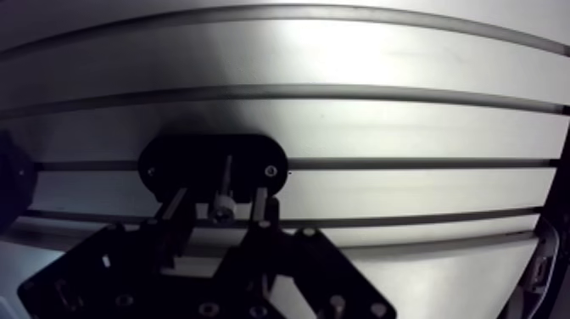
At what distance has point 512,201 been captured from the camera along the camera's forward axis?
233 millimetres

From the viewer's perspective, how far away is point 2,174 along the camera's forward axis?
198 millimetres

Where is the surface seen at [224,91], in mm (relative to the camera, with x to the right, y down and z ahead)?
(-37, -49, 203)

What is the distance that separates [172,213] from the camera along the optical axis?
0.146 m

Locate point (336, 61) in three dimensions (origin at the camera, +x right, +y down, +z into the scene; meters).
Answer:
(0.033, -0.065, 0.189)

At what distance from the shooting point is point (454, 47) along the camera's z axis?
18.1 centimetres

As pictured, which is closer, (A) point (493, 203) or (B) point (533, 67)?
(B) point (533, 67)

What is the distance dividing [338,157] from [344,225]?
61 millimetres

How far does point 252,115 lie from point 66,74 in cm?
14.1

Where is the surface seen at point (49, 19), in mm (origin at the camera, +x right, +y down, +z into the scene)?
(-165, -106, 169)

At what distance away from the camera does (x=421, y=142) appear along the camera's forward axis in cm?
21.1

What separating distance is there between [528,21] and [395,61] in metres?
0.115

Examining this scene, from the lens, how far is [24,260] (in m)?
0.260

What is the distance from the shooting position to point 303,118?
0.205m

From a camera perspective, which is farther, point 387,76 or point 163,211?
point 387,76

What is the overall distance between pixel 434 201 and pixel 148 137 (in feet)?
0.714

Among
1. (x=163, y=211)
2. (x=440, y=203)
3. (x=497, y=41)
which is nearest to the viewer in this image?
(x=163, y=211)

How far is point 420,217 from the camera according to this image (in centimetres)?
24.5

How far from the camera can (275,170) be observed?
0.691 feet

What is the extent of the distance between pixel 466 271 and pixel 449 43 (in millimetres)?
198

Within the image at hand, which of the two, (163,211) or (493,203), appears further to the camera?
(493,203)

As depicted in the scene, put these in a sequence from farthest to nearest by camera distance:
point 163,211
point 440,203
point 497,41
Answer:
point 440,203, point 497,41, point 163,211

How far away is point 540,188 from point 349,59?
0.713ft
